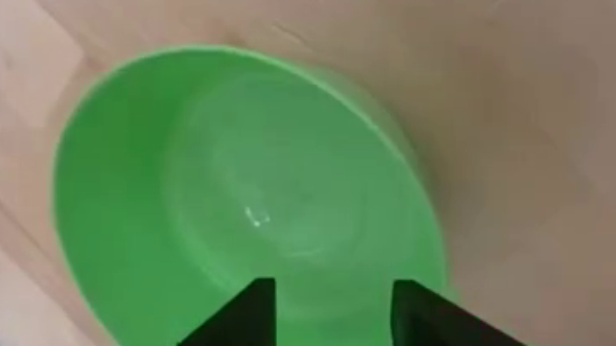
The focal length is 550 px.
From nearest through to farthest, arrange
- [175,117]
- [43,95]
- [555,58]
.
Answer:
[555,58], [175,117], [43,95]

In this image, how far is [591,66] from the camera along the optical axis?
0.144m

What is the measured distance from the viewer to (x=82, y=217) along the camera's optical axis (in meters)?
0.163

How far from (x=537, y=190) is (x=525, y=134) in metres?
0.017

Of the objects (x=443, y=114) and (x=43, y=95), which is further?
(x=43, y=95)

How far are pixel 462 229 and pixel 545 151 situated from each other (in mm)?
34

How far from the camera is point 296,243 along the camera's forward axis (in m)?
0.185

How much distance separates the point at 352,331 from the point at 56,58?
14.3 centimetres

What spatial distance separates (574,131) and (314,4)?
0.261 feet

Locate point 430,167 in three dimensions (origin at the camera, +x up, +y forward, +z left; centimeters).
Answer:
(0.2, 16.8, -3.6)

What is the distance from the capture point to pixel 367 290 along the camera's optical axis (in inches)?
7.03

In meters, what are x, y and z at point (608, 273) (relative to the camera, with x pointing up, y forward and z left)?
(-0.029, 0.161, -0.087)

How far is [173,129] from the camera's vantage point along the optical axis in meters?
0.173

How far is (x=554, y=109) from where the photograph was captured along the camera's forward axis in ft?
0.494

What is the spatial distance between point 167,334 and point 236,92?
83 millimetres

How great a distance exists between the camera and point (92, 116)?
0.482 feet

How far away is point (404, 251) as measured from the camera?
170mm

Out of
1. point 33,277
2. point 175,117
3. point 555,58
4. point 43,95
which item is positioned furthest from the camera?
point 33,277

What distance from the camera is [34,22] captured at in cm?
19.8

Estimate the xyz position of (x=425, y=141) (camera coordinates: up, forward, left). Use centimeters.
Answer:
(0.9, 16.5, -3.4)

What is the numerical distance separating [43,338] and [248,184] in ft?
0.550

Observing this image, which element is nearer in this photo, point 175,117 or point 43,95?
point 175,117

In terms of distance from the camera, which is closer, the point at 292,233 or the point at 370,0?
the point at 370,0
